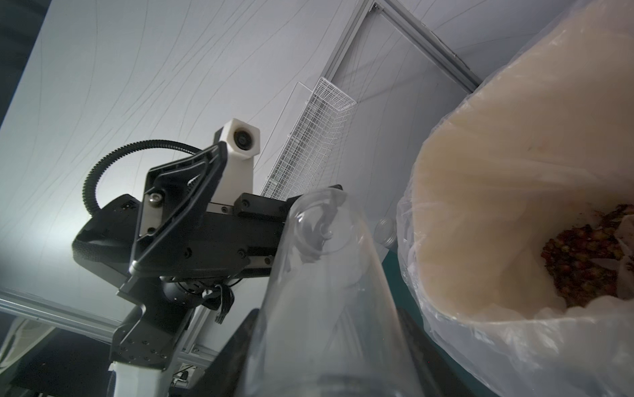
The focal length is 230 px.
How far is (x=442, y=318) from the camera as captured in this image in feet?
0.51

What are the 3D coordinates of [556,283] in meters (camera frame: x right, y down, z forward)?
(0.309, 0.103, 0.282)

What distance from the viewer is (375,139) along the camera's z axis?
2.060ft

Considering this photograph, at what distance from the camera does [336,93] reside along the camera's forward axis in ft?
1.91

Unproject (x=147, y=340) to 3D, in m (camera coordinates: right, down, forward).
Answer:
(-0.178, 0.139, 0.249)

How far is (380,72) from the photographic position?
0.59 metres

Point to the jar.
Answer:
[326, 293]

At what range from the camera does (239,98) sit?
1.870ft

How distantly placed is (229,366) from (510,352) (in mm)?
148

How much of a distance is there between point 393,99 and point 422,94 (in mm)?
85

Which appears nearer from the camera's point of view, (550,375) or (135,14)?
(550,375)

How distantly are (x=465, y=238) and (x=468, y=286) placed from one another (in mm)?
42

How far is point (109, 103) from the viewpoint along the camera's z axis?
0.54 meters

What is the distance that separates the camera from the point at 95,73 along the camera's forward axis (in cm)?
52.2

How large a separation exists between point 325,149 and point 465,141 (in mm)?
391

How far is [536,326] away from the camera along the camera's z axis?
111 millimetres

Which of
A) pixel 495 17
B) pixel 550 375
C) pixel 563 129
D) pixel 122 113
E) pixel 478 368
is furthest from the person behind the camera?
pixel 122 113

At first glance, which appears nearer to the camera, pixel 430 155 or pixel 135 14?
pixel 430 155
